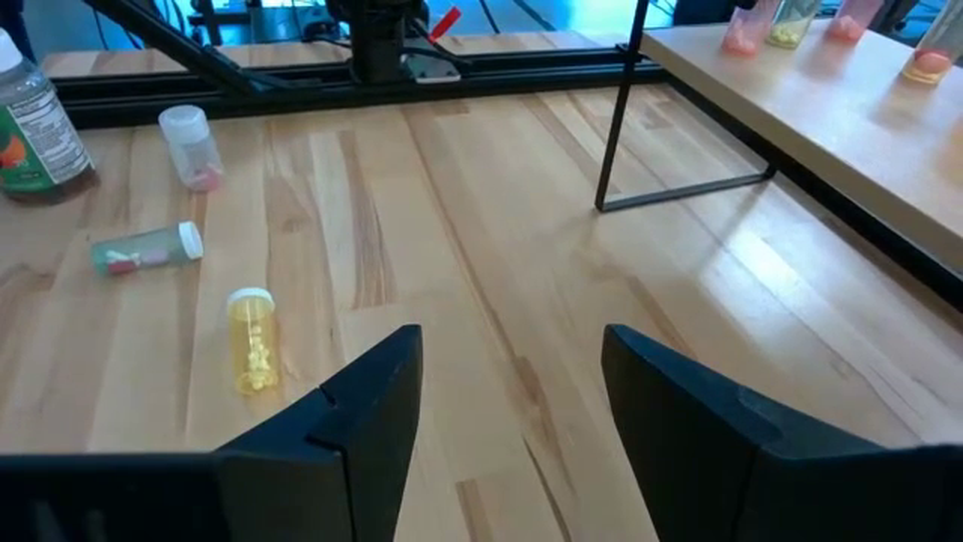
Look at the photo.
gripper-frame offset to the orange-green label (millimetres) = 328 left, 4 up, 262 forward
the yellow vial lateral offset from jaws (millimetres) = 150 left
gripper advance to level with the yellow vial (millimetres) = 170
